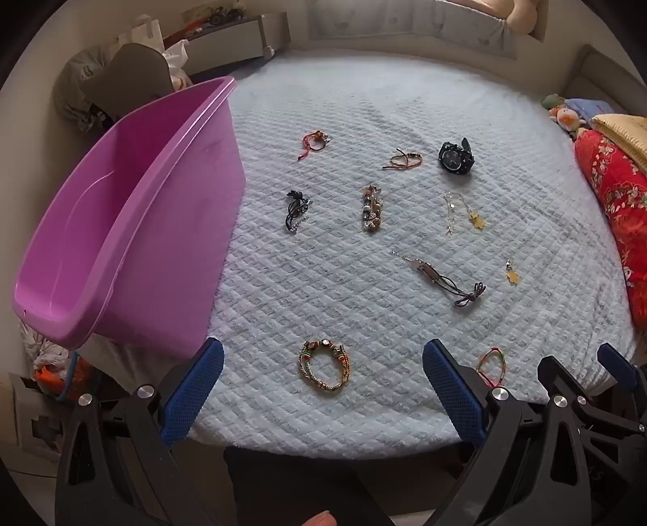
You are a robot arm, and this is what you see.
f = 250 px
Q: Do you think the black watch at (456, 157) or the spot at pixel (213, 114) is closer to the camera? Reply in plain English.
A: Between the black watch at (456, 157) and the spot at pixel (213, 114), the one more in the foreground is the spot at pixel (213, 114).
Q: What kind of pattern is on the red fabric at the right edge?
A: The red fabric has a floral pattern.
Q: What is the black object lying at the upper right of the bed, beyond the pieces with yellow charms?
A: It is a black wristwatch.
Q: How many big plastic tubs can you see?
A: There is one big plastic tub.
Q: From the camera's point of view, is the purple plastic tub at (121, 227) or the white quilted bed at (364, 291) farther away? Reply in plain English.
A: As for the white quilted bed at (364, 291) and the purple plastic tub at (121, 227), the farther away is the white quilted bed.
